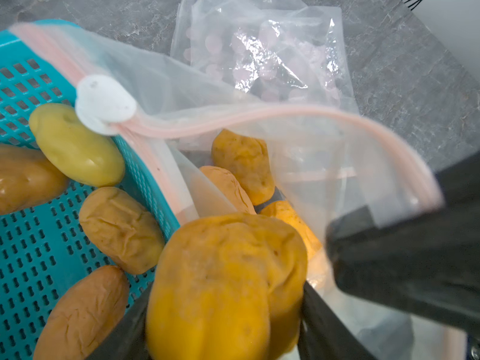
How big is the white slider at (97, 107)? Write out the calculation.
Actual span ≈ 2.6 cm
Opposite edges: (82, 123), (121, 84)
Span in the image = √((121 − 82)² + (123 − 84)²) = 55 px
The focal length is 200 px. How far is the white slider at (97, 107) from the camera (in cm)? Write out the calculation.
Distance from the camera = focal length × actual span / span in the image = 200 × 2.6 / 55 = 9.5 cm
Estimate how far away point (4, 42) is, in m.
0.160
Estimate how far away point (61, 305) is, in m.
0.165
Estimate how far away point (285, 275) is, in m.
0.074
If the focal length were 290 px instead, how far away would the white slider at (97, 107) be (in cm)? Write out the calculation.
Distance from the camera = focal length × actual span / span in the image = 290 × 2.6 / 55 = 13.7 cm
